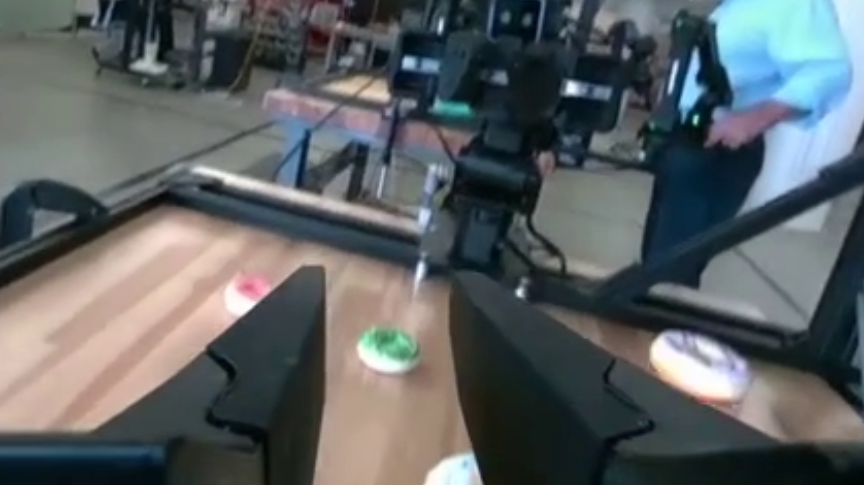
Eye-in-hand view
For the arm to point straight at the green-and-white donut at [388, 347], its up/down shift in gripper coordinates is 24.7 cm down.
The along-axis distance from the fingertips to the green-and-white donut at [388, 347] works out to 36.4 cm.
